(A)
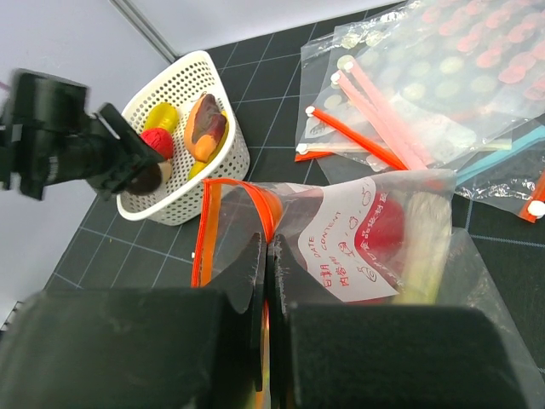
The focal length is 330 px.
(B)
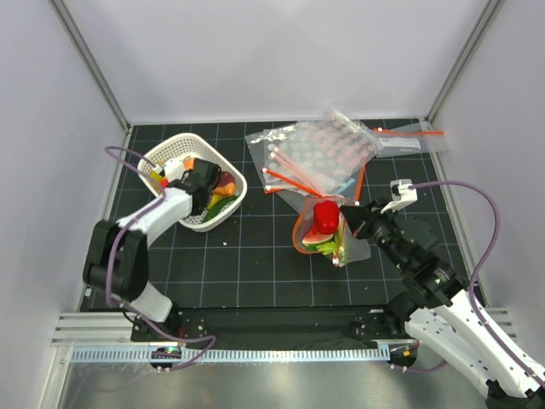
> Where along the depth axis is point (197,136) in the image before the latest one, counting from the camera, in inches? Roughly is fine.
Looks like 21 inches.
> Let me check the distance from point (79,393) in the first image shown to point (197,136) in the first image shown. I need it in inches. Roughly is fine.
About 21 inches, straight-line.
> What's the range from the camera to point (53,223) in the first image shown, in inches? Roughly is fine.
It's 29 inches away.
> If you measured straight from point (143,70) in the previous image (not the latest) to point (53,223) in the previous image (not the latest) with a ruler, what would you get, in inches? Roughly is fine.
About 18 inches.
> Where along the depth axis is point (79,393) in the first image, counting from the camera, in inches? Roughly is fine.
Close to 1 inch.
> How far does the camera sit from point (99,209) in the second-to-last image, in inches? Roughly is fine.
Somewhere near 29 inches.
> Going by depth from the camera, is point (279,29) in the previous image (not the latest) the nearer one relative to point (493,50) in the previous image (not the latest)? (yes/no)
no
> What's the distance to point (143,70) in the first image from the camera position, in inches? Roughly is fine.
Roughly 35 inches from the viewpoint.
